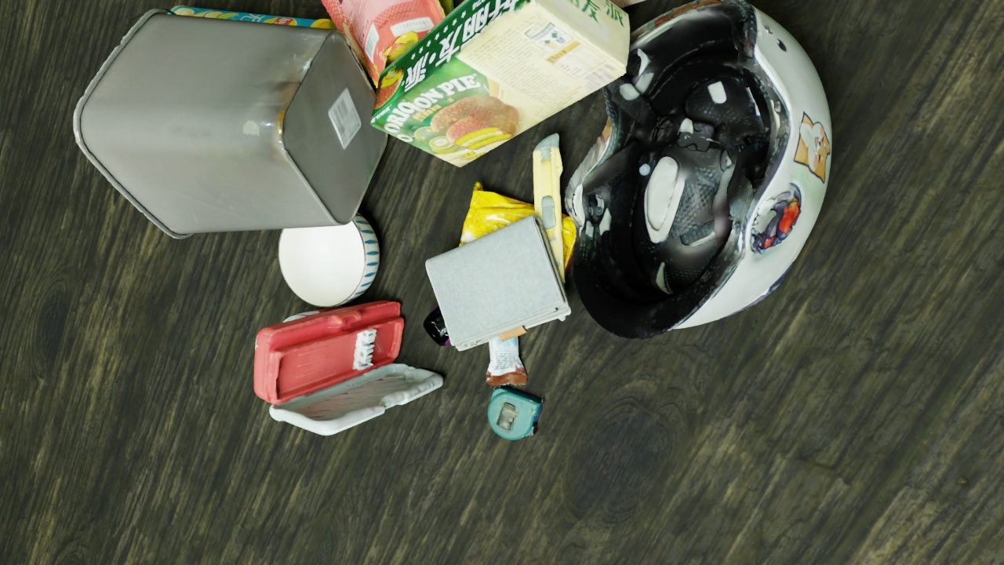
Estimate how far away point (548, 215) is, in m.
0.698
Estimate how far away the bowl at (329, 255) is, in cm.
81.5
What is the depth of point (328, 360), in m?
0.688
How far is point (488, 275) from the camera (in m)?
0.697
